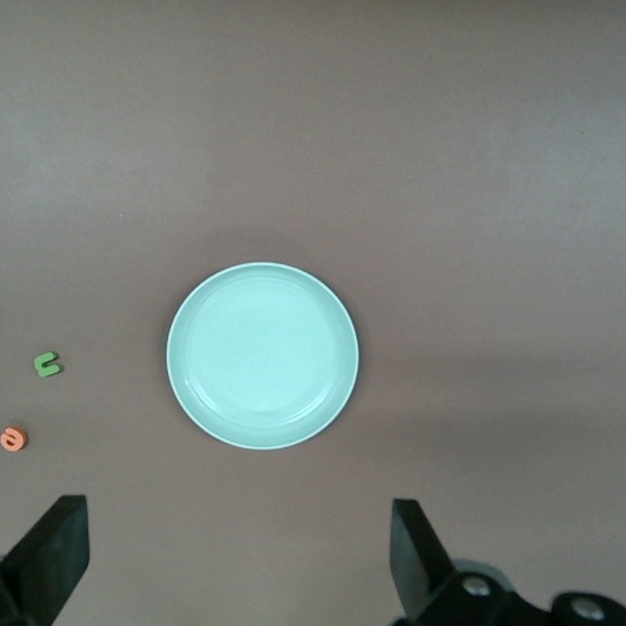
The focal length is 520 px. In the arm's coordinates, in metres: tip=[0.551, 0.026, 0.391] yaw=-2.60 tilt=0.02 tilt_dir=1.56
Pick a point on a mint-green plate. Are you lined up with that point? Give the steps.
Mint-green plate: pixel (262, 337)
Going straight down, the gripper lands at: (269, 328)
Error right in the image ~ -0.008 m
Error up in the image ~ -0.009 m
Image right, in the arm's axes = (cos(yaw), sin(yaw)) = (cos(-2.60), sin(-2.60)) = (-0.857, -0.516)
Image up, in the arm's axes = (-sin(yaw), cos(yaw)) = (0.516, -0.857)
Move = error right * image right + error up * image up = -0.008 * (-0.857, -0.516) + (-0.009) * (0.516, -0.857) = (0.002, 0.012) m
Target = tip + move = (0.551, 0.026) + (0.002, 0.012) = (0.553, 0.038) m
Distance to move = sqrt(0.002**2 + 0.012**2) = 0.012 m
Lined up (within 0.02 m)? 0.012 < 0.02, so yes
